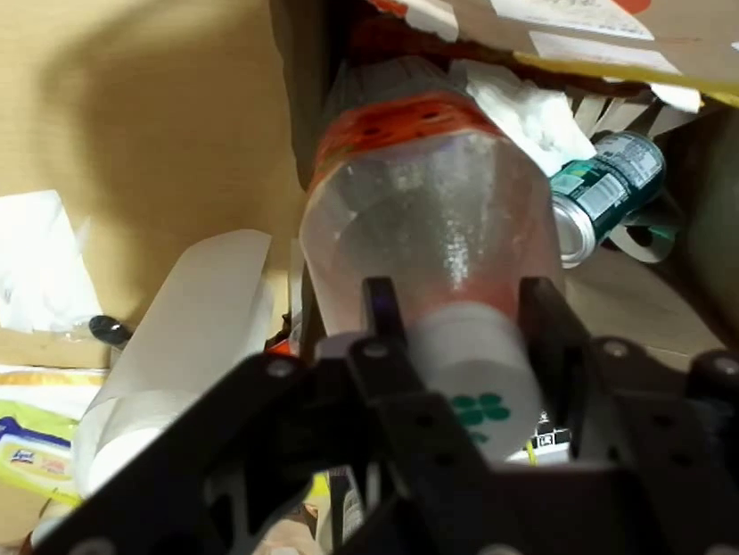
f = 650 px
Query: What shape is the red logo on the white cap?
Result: It's a green clover, not red.
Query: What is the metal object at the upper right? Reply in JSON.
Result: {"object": "drink can"}
Query: How far is the green can seen at [607, 188] from me, looking through this camera?
Result: 17.4 inches
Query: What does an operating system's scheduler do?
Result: Decides which process runs next
Query: What is the direct line distance between the point at [601, 13] and the green can seen at [607, 188]?
Result: 4.5 inches
Query: The point at [68, 385] is how far from the camera?
Result: 30.4 inches
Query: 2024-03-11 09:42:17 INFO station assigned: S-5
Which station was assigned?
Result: Station S-5
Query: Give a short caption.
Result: A black gripper holds a clear bottle over a cluttered box.
